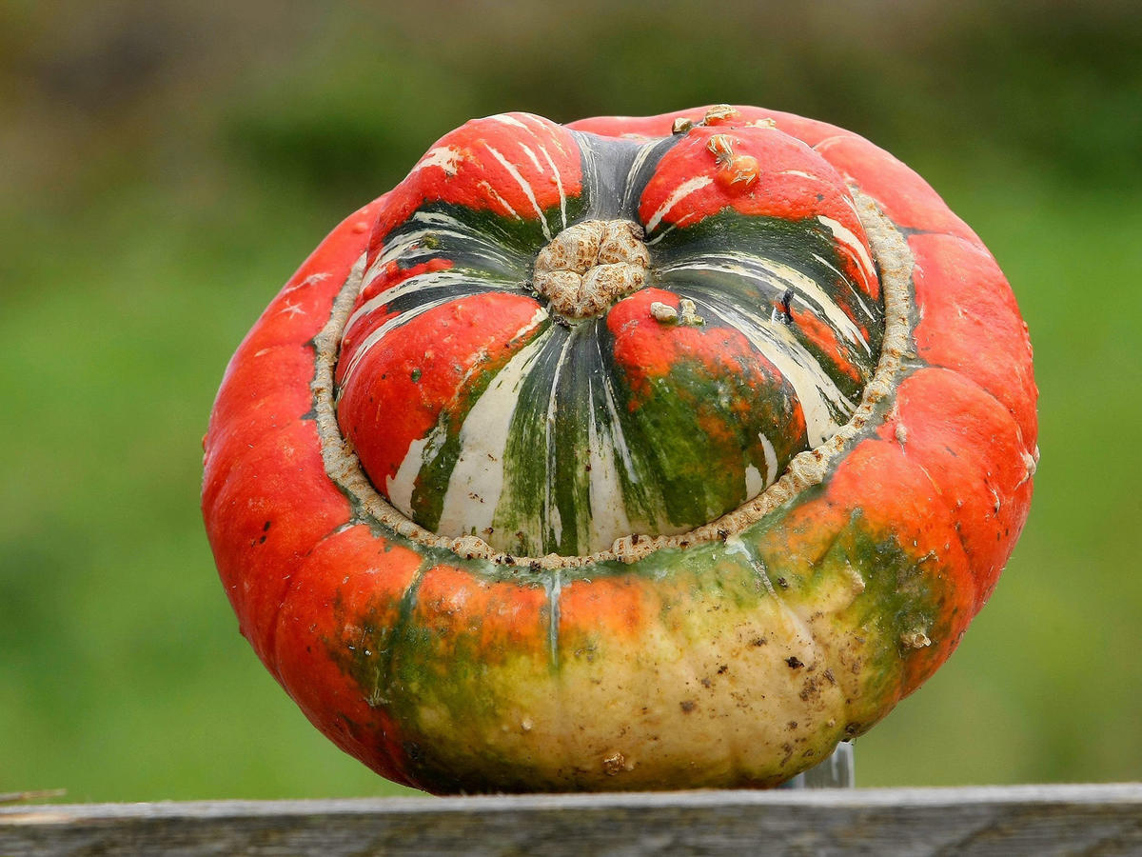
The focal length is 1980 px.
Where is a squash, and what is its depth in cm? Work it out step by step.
Pixel: (624, 453)
Opposite edges: (219, 562), (1030, 350)
Apparent span = √((1030 − 219)² + (562 − 350)²) = 838 px
Real span ≈ 21.0 cm
Depth = focal length × real span ÷ apparent span = 1980 × 21.0 ÷ 838 = 49.6 cm
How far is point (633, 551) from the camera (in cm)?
48.7
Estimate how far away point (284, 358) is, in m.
0.55
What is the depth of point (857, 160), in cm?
56.1
